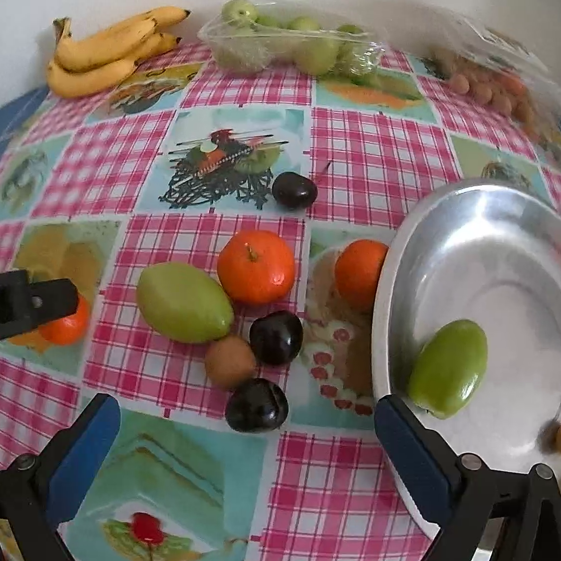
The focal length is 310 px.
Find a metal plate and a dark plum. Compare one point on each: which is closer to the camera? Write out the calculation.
Metal plate: at (496, 246), depth ≈ 15.8 cm
Dark plum: at (256, 406), depth ≈ 13.2 cm
Depths: 13.2 < 15.8
Closer to the camera: dark plum
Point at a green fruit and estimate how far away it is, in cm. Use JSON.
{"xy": [448, 369], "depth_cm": 11.6}
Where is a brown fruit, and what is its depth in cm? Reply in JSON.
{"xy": [230, 361], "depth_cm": 14.3}
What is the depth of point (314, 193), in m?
0.18
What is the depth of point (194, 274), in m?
0.15
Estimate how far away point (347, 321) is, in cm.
16.3
